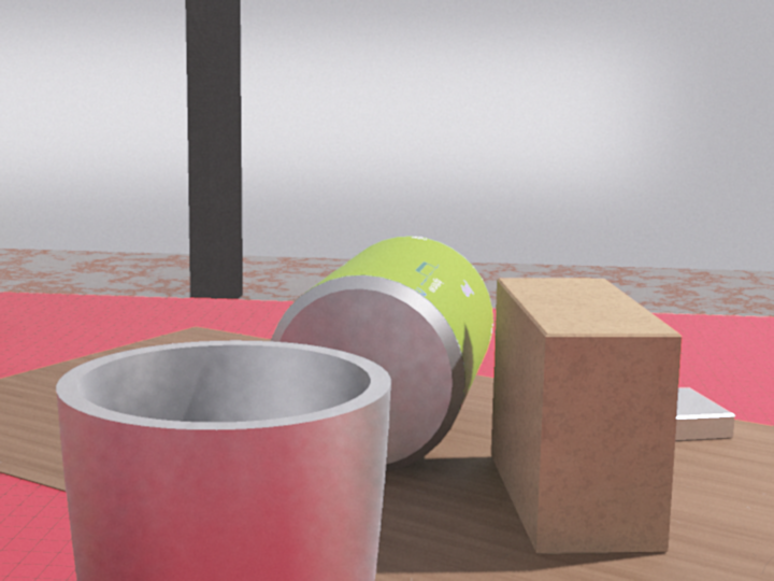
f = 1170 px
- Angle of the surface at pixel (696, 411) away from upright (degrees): 88
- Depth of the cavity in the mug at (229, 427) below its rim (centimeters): 7
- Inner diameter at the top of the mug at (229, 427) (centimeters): 7
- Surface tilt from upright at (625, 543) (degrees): 0
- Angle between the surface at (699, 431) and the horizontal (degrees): 90
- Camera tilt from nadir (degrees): 79
